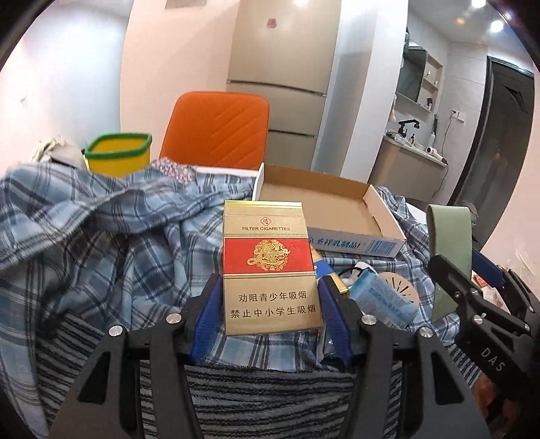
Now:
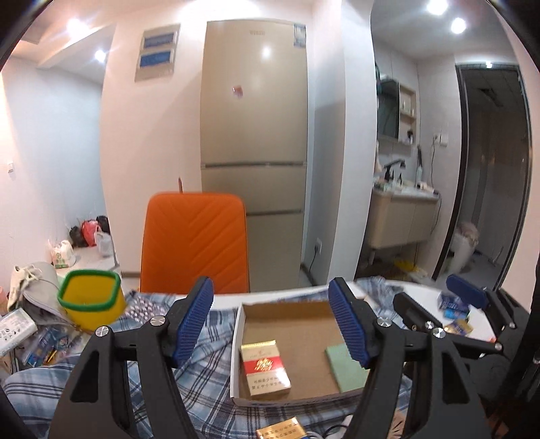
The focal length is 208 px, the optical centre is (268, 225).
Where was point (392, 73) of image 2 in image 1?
[422, 42]
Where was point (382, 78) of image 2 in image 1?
[411, 45]
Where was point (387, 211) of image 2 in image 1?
[395, 158]
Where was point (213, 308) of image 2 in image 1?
[233, 173]
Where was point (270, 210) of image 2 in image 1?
[286, 129]
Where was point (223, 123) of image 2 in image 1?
[254, 46]
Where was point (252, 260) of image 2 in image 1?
hidden
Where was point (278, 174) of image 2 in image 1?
[299, 98]
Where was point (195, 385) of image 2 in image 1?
[211, 222]
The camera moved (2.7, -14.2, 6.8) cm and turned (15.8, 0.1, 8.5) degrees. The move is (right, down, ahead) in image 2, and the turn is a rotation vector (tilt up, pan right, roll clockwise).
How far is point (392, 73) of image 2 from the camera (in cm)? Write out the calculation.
In image 1: (422, 42)
Lens distortion: too large to triangulate
Depth ≈ 127.8 cm
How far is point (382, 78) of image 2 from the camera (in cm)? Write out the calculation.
In image 1: (411, 45)
Lens distortion: too large to triangulate
Depth ≈ 125.3 cm
